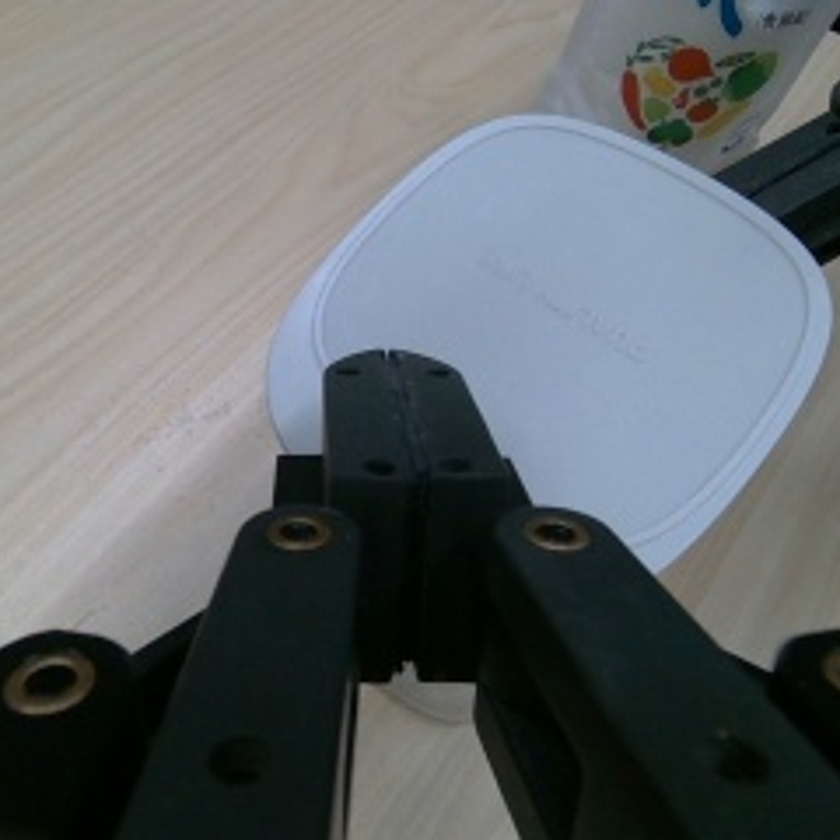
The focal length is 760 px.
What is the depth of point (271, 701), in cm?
5.5
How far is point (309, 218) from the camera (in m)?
0.308
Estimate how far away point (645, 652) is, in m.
0.059
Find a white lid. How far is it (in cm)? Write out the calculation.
Location: (561, 264)
Endpoints: (333, 252), (798, 405)
Size in pixels = √((798 - 333)² + (405 - 252)²) = 490 px
True size ≈ 7.5 cm
Distance from the camera = focal length · true size / size in pixels = 760 · 7.5 / 490 = 11.6 cm
